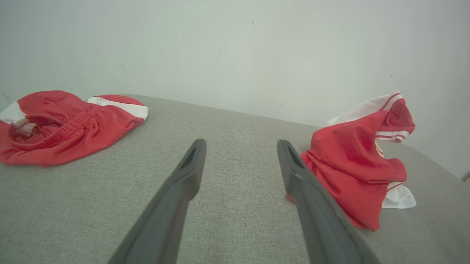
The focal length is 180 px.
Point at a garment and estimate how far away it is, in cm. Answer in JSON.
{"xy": [343, 158], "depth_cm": 28.2}
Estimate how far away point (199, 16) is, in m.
0.550
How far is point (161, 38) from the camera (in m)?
0.573
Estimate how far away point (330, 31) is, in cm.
58.4
